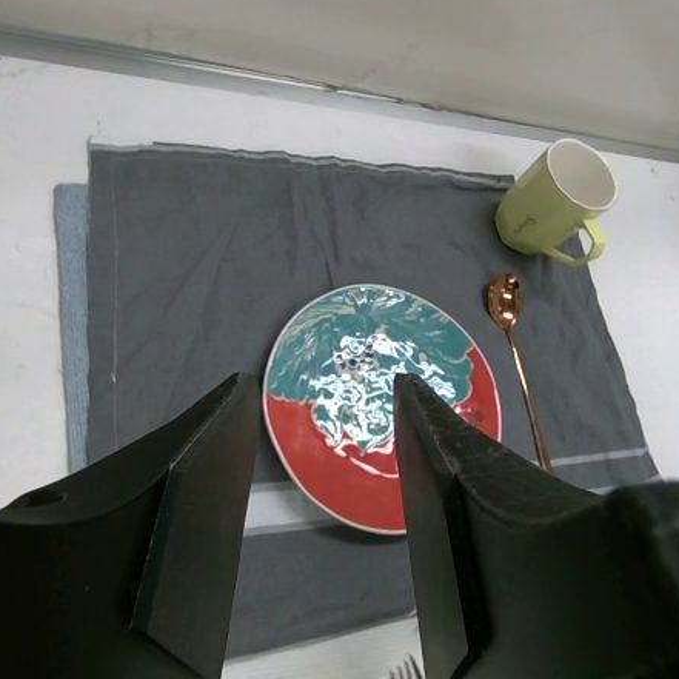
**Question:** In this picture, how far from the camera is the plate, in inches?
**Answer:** Its depth is about 20.7 in.

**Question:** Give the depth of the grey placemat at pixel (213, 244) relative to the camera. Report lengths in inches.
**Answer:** 20.9 in or so.

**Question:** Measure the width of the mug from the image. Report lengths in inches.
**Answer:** 3.7 in

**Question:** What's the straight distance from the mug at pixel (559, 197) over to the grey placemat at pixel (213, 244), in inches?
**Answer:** Roughly 12.8 in in a straight line.

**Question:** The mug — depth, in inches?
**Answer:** It's 22.4 in away.

